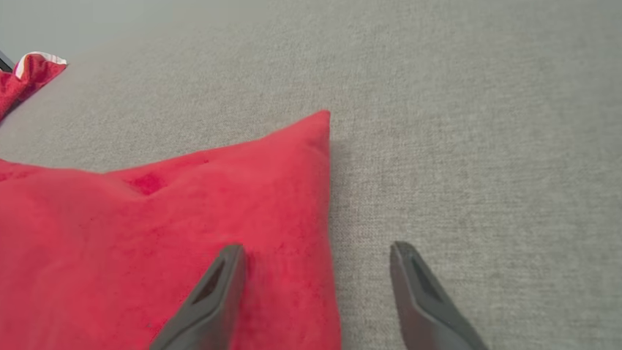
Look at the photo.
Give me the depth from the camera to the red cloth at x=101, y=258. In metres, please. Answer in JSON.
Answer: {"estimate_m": 0.125}
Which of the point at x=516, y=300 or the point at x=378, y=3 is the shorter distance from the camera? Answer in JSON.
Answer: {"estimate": "point at x=516, y=300"}
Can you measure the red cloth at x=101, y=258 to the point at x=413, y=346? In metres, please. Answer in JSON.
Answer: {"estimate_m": 0.109}
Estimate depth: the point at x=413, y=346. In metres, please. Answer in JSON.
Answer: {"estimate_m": 0.079}
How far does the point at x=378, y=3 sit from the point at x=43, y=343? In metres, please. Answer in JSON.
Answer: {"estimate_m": 0.233}
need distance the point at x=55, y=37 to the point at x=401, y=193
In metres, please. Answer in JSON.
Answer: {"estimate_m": 0.975}
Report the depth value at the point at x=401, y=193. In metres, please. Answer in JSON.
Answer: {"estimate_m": 0.129}
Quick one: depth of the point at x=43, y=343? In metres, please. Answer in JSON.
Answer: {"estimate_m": 0.115}
